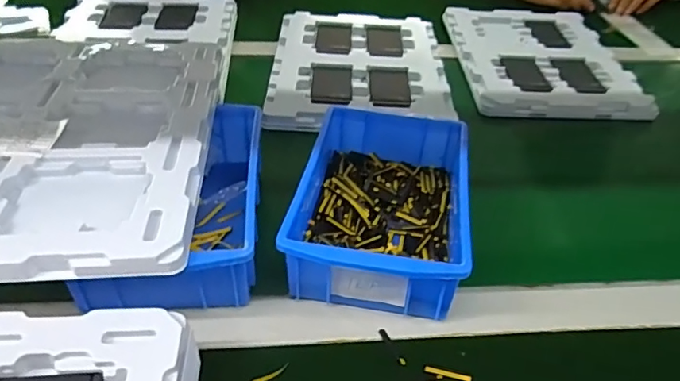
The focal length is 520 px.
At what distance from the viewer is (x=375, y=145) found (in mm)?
523

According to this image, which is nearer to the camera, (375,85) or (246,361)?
(246,361)

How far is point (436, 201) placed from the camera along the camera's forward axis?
47.4 cm

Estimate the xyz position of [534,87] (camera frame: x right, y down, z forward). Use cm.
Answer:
(25.1, -13.3, 66.5)

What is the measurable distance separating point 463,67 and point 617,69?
21.5 cm

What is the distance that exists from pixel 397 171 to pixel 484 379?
210 mm

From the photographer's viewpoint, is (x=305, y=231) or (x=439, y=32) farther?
(x=439, y=32)

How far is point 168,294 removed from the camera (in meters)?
0.374

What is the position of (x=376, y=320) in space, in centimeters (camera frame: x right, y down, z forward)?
(2.8, 9.6, 38.5)

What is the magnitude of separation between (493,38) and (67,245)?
64.4 cm

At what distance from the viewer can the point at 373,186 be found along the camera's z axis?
1.582ft

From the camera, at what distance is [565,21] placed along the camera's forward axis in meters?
0.830

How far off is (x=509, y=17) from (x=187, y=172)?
64.0 centimetres

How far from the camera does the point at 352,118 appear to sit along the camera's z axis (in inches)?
20.02

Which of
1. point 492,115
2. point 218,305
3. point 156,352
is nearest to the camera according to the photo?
point 156,352

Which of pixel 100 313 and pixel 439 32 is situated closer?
pixel 100 313

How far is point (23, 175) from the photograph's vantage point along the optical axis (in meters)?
0.389

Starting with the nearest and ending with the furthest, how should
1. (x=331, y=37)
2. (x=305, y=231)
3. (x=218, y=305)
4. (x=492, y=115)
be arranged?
(x=218, y=305) → (x=305, y=231) → (x=492, y=115) → (x=331, y=37)

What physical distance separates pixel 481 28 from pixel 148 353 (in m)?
0.680

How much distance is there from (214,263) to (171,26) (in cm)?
48.3

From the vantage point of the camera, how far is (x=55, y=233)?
0.346 metres

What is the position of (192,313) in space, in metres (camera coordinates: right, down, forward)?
(-0.106, 0.089, 0.378)

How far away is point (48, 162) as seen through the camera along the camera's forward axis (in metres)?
0.398
